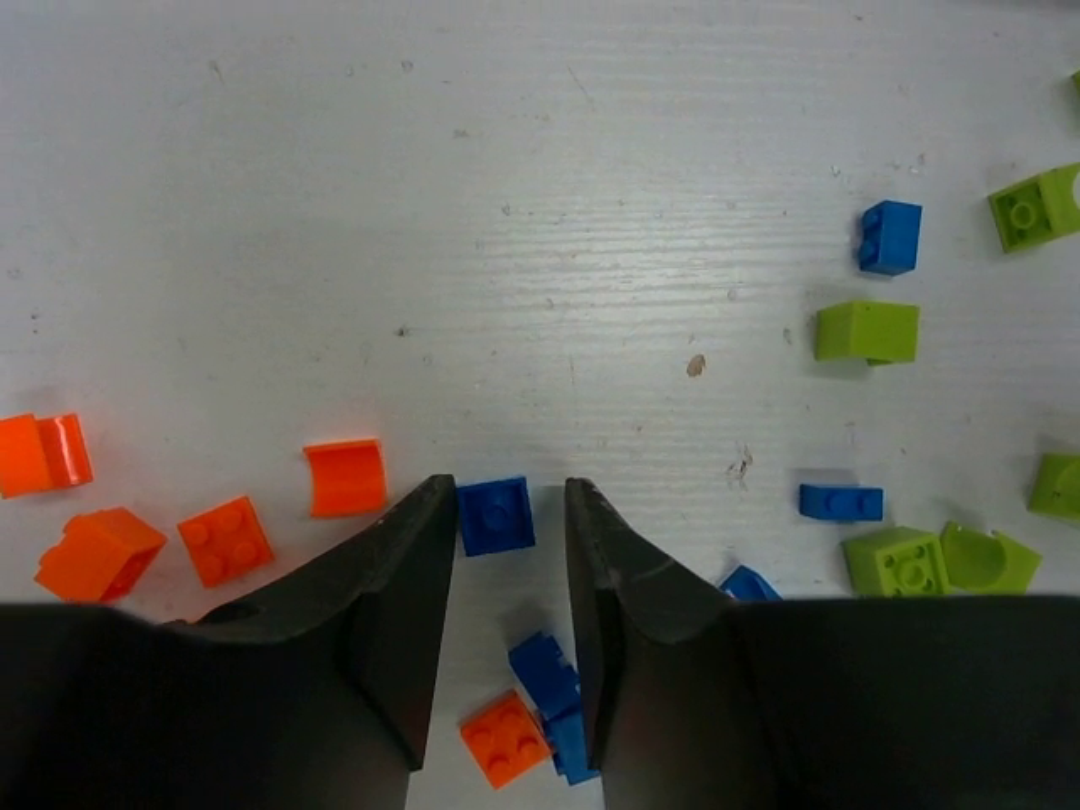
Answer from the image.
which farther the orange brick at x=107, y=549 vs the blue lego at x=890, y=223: the blue lego
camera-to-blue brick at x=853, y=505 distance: 0.155 meters
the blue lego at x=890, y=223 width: 0.012 meters
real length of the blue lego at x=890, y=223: 0.017 meters
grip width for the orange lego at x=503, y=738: 0.016 meters
